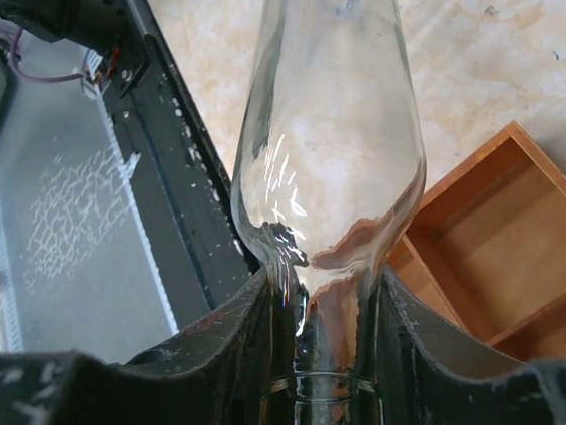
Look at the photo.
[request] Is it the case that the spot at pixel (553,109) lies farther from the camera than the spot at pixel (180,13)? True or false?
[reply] false
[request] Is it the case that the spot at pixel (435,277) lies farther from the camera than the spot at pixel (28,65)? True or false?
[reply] false
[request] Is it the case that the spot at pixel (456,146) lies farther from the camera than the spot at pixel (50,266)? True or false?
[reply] false
